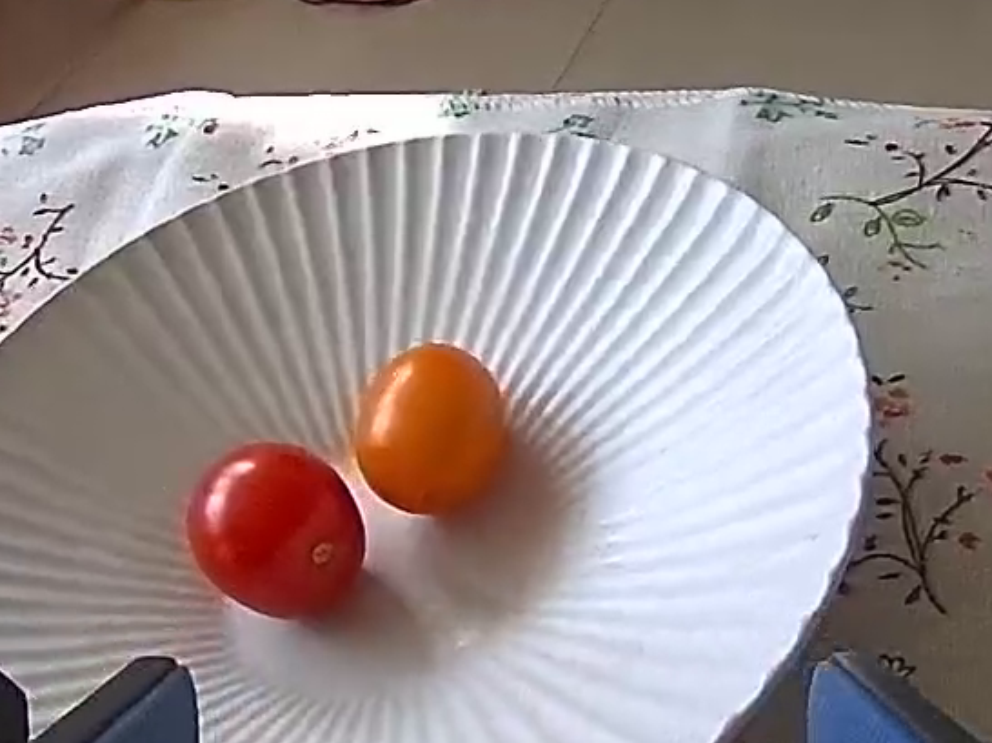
To have a horizontal scan of the image reach the red tomato at 277,531 before the orange tomato at 427,422, should it begin at the right or left edge? -> Left
If the arm slides the orange tomato at 427,422 to the right in the image, does that move it away from or toward the red tomato at 277,531? -> Away from
Should a rope on the plate at 654,297 be pulled rightwards to centre it in the frame? -> No
Is a leftward sweep from the image centre the one that risks meeting the plate at 654,297? -> No
